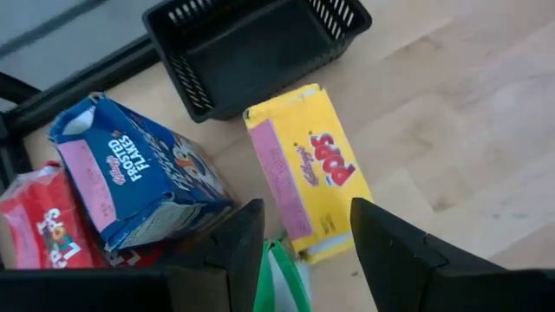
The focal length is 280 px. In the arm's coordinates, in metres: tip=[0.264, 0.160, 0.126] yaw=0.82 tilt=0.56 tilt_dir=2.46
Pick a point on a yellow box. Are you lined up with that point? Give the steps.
Yellow box: pixel (310, 169)
Going straight down, the gripper lands at: (304, 208)
Error right in the picture ~ 0.003 m
Error up in the picture ~ 0.016 m
Picture right, in the arm's axes = (cos(yaw), sin(yaw)) = (cos(0.82), sin(0.82)) = (0.682, 0.731)
Picture up, in the arm's axes = (-sin(yaw), cos(yaw)) = (-0.731, 0.682)
Move = error right * picture right + error up * picture up = 0.003 * (0.682, 0.731) + 0.016 * (-0.731, 0.682) = (-0.010, 0.013) m
New position = tip + move = (0.264, 0.160) + (-0.010, 0.013) = (0.254, 0.173) m
Distance to move = sqrt((-0.010)**2 + 0.013**2) = 0.016 m
Lined up (within 0.02 m)? 0.016 < 0.02, so yes
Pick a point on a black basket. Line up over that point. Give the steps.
Black basket: pixel (260, 43)
Going straight down, the gripper lands at: (304, 208)
Error right in the picture ~ -0.035 m
Error up in the picture ~ 0.162 m
Picture right, in the arm's axes = (cos(yaw), sin(yaw)) = (cos(0.82), sin(0.82)) = (0.682, 0.731)
Picture up, in the arm's axes = (-sin(yaw), cos(yaw)) = (-0.731, 0.682)
Move = error right * picture right + error up * picture up = -0.035 * (0.682, 0.731) + 0.162 * (-0.731, 0.682) = (-0.142, 0.085) m
New position = tip + move = (0.264, 0.160) + (-0.142, 0.085) = (0.122, 0.245) m
Distance to move = sqrt((-0.142)**2 + 0.085**2) = 0.165 m
Lined up already (within 0.02 m)? 0.165 >= 0.02, so no
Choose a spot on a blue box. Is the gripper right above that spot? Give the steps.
Blue box: pixel (130, 178)
Going straight down, the gripper lands at: (304, 208)
Error right in the picture ~ -0.083 m
Error up in the picture ~ 0.014 m
Picture right, in the arm's axes = (cos(yaw), sin(yaw)) = (cos(0.82), sin(0.82)) = (0.682, 0.731)
Picture up, in the arm's axes = (-sin(yaw), cos(yaw)) = (-0.731, 0.682)
Move = error right * picture right + error up * picture up = -0.083 * (0.682, 0.731) + 0.014 * (-0.731, 0.682) = (-0.067, -0.051) m
New position = tip + move = (0.264, 0.160) + (-0.067, -0.051) = (0.197, 0.109) m
Distance to move = sqrt((-0.067)**2 + (-0.051)**2) = 0.084 m
Lined up (within 0.02 m)? 0.084 >= 0.02, so no
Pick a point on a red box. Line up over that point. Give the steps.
Red box: pixel (35, 227)
Going straight down, the gripper lands at: (304, 208)
Error right in the picture ~ -0.130 m
Error up in the picture ~ -0.008 m
Picture right, in the arm's axes = (cos(yaw), sin(yaw)) = (cos(0.82), sin(0.82)) = (0.682, 0.731)
Picture up, in the arm's axes = (-sin(yaw), cos(yaw)) = (-0.731, 0.682)
Move = error right * picture right + error up * picture up = -0.130 * (0.682, 0.731) + (-0.008) * (-0.731, 0.682) = (-0.083, -0.100) m
New position = tip + move = (0.264, 0.160) + (-0.083, -0.100) = (0.181, 0.060) m
Distance to move = sqrt((-0.083)**2 + (-0.100)**2) = 0.130 m
Lined up already (within 0.02 m)? 0.130 >= 0.02, so no
